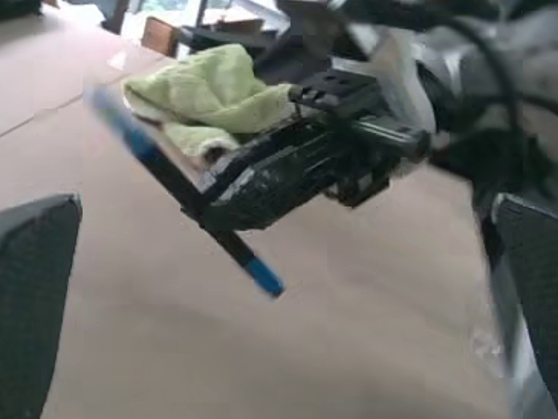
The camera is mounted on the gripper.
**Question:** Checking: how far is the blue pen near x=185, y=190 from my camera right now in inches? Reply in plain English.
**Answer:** It's 11.0 inches away.

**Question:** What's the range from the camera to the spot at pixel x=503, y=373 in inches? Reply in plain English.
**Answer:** Around 15.0 inches.

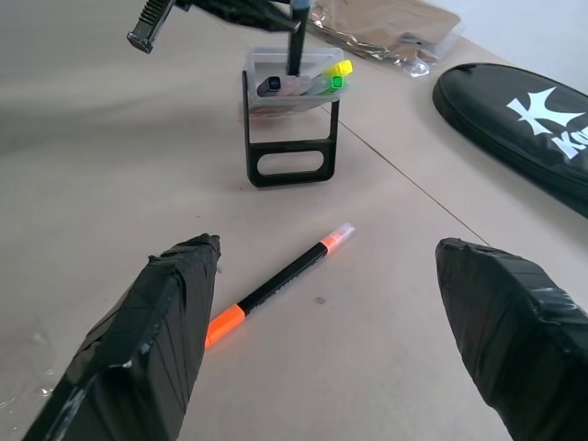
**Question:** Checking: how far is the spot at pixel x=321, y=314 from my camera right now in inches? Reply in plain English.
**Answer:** It's 9.4 inches away.

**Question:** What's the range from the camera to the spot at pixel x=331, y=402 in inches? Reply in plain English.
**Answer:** Around 7.9 inches.

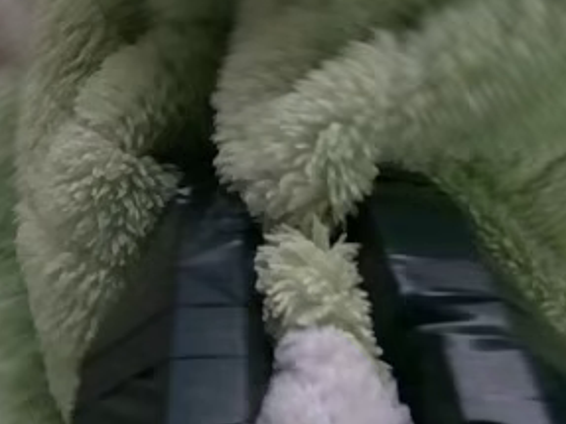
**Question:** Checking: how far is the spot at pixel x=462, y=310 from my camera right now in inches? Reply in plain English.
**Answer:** It's 2.5 inches away.

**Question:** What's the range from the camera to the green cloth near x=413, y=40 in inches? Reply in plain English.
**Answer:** Around 2.9 inches.

